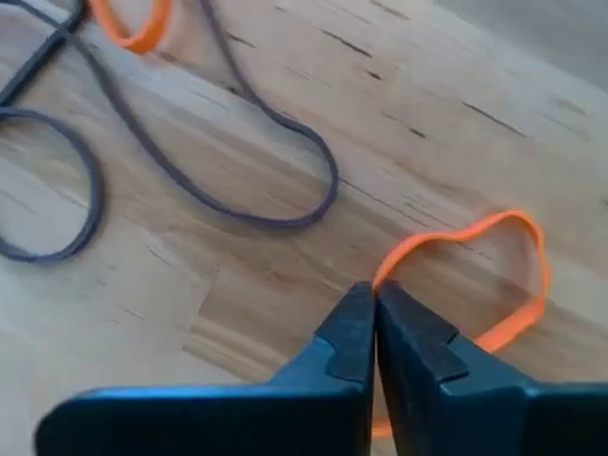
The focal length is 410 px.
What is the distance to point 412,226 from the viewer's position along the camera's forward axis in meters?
0.111

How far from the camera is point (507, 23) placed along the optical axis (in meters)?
0.106

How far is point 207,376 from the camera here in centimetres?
11.9

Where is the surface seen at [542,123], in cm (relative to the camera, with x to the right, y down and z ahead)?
(6.5, -2.9, 10.7)

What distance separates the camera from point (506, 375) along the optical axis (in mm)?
59

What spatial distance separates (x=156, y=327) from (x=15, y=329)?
0.131 ft

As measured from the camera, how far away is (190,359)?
11.9cm

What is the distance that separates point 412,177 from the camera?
111 millimetres

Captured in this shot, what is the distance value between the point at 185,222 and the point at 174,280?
17 millimetres

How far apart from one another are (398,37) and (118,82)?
7.7cm

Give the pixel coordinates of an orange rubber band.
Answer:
(523, 260)

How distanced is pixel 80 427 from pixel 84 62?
10.8cm

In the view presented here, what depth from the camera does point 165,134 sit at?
4.55 inches

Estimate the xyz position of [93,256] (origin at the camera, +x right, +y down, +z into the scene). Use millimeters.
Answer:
(-58, 8, 119)

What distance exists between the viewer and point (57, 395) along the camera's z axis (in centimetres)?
12.3
